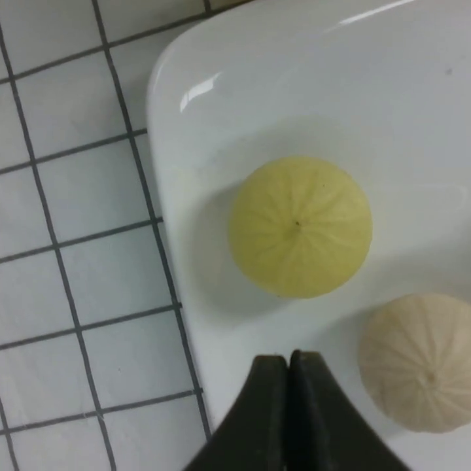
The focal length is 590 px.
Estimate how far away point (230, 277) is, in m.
0.245
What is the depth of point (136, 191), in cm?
26.3
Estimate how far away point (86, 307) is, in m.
0.270
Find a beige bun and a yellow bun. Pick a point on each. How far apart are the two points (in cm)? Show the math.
Beige bun: at (430, 361), depth: about 20.0 cm
Yellow bun: at (299, 226), depth: about 20.5 cm
Gap in the image plane: about 6.3 cm
Depth gap = 20.5 - 20.0 = 0.5 cm
Distance = sqrt(gap in the image plane^2 + depth gap^2) = sqrt(6.3^2 + 0.5^2) = 6.3 cm
